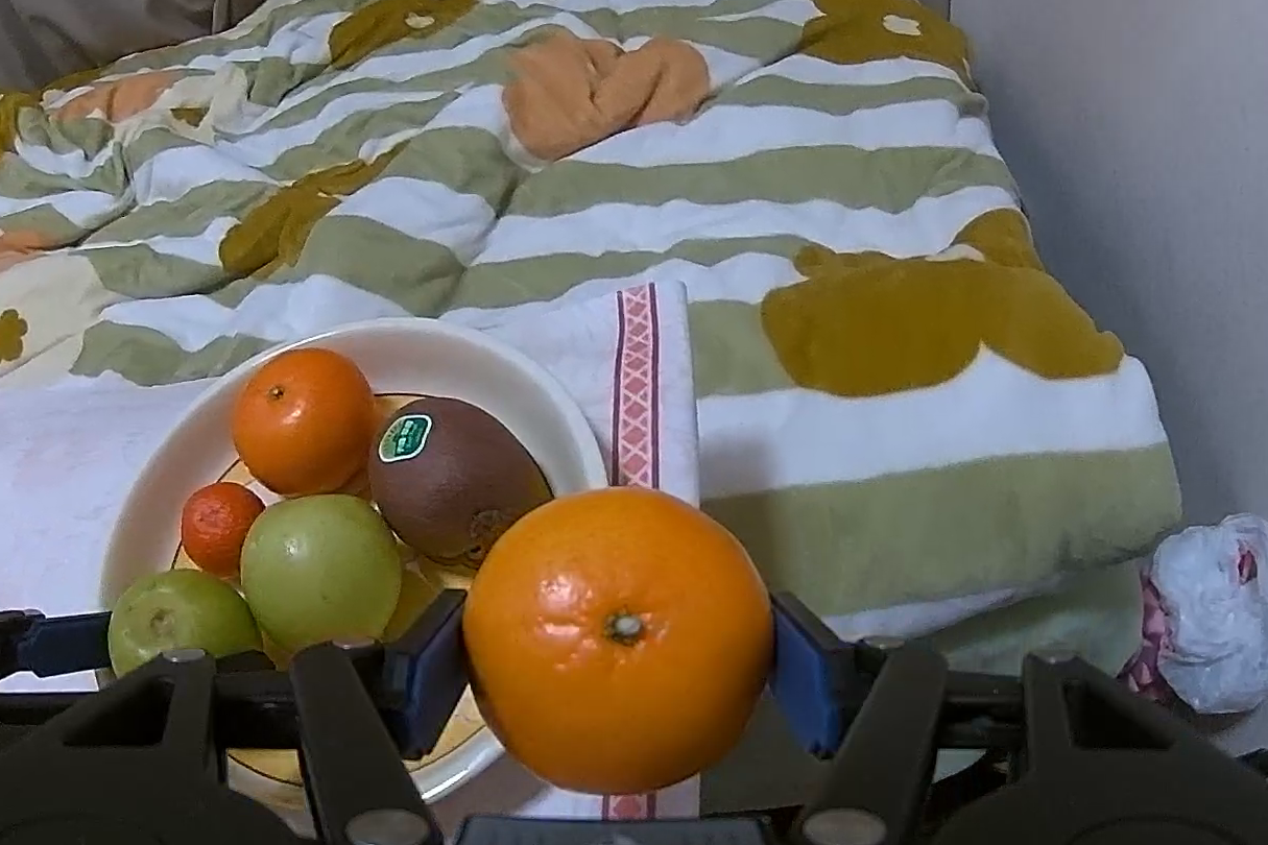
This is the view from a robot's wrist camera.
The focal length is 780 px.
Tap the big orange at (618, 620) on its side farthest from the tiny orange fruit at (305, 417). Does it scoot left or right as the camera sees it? left
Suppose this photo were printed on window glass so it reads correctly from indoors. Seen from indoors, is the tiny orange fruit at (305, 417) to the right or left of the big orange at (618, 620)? left
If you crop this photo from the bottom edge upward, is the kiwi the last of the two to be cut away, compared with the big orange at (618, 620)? yes
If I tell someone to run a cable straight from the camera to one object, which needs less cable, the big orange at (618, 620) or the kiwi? the big orange
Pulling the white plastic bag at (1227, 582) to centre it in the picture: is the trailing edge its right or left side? right
